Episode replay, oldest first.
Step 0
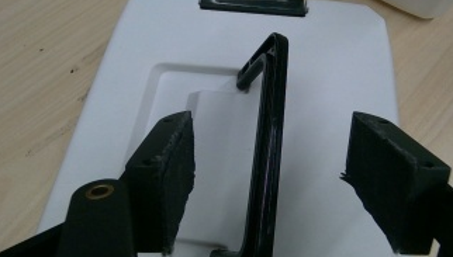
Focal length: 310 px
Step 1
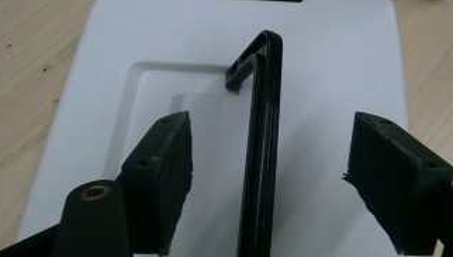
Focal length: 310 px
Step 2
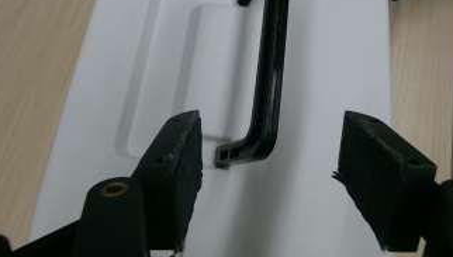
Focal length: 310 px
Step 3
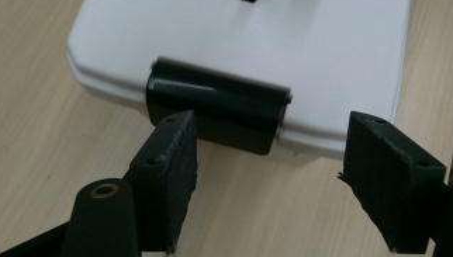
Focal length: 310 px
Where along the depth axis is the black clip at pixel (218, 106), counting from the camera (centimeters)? 14.6 cm
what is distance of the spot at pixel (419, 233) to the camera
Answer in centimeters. 7.3 cm
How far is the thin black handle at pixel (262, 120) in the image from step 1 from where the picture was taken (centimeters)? 10.2 cm
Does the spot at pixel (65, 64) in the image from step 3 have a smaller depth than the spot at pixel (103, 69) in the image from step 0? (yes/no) no
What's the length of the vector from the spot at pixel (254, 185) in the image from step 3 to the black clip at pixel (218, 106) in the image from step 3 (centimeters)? 15.2 cm
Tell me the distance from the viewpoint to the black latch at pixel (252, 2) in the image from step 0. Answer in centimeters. 19.4 cm
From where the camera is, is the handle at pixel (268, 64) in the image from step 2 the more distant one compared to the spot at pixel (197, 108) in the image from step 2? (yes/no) no
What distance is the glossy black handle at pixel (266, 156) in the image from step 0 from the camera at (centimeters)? 11.2 cm
